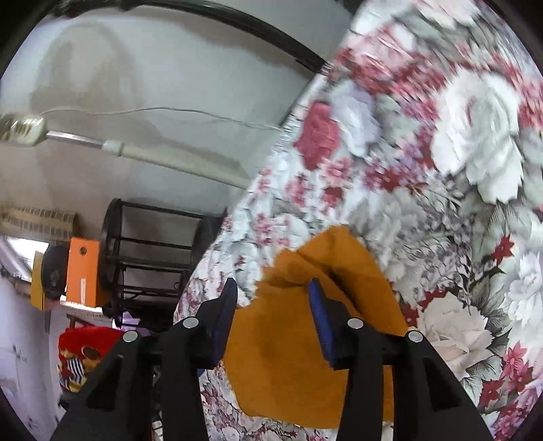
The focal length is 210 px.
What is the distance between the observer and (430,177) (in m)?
0.115

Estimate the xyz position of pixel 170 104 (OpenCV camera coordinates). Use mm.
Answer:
(-316, -385, 509)

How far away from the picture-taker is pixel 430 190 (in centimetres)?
11.6

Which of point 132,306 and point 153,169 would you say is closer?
point 153,169

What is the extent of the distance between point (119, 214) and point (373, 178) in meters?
0.889

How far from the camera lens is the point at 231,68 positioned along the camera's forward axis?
0.474m

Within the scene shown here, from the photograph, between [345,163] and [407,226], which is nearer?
[407,226]

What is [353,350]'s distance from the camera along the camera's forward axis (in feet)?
0.213

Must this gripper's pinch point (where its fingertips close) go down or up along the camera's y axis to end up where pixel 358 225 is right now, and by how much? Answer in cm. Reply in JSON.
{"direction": "up", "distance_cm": 4.0}

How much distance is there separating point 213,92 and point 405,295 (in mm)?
675

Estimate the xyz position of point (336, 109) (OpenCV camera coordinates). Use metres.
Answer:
(0.060, -0.111, 0.165)

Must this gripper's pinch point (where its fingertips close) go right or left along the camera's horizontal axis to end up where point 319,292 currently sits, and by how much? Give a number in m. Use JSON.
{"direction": "right", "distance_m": 0.025}

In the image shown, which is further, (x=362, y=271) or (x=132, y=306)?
(x=132, y=306)

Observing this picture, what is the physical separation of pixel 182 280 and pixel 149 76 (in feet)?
3.481

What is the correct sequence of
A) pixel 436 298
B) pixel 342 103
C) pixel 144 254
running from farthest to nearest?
pixel 144 254 > pixel 342 103 > pixel 436 298

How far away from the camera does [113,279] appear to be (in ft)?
2.263

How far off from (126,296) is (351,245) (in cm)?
144.3

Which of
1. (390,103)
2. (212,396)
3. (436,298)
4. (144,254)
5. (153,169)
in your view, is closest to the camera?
(436,298)

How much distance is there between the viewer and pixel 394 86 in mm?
121

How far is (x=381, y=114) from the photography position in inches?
5.38

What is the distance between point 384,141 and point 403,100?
41mm

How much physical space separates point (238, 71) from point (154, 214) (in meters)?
0.704

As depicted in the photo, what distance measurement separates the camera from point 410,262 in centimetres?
13.2

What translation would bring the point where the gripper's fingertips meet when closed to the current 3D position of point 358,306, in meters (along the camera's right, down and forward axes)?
(0.064, 0.022, 0.011)

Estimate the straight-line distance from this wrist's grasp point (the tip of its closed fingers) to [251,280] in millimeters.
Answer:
171

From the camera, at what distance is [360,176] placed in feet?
0.531

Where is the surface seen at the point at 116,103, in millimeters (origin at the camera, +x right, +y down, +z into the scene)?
(-482, -391, 424)
